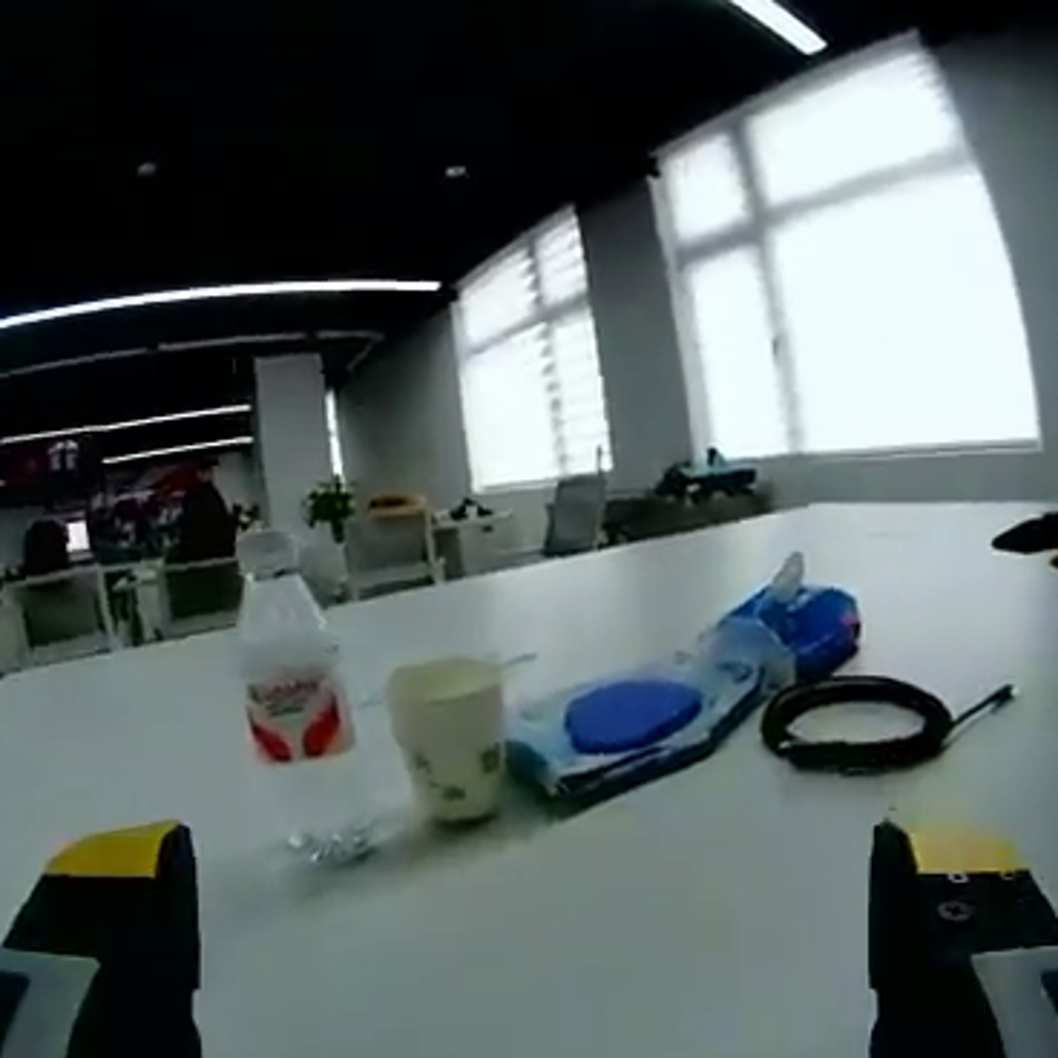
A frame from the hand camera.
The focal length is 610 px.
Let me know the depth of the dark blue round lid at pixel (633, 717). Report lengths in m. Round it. Roughly 0.40 m.
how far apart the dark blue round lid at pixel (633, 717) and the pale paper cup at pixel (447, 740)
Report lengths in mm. Roughly 149 mm.
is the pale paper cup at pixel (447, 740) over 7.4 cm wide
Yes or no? No.
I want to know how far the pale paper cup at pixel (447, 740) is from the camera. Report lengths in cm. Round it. Roughly 31 cm.
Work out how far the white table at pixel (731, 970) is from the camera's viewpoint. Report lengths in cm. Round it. Roughly 18 cm.
